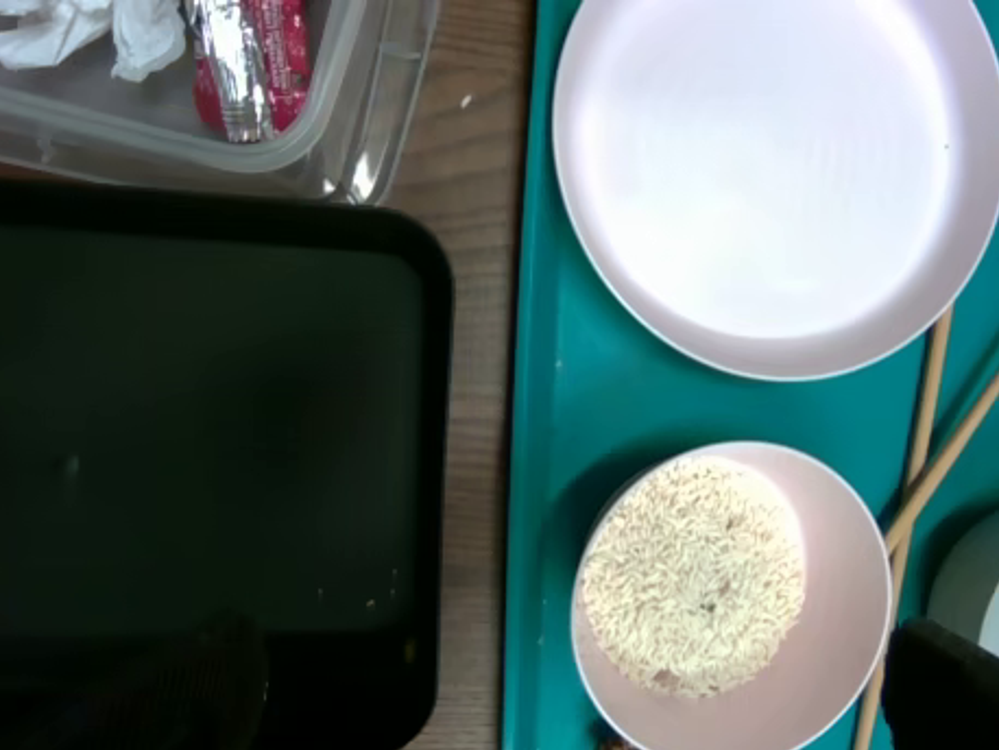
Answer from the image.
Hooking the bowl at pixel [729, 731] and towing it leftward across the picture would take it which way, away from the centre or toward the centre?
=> toward the centre
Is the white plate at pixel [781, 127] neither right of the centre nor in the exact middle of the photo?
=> no
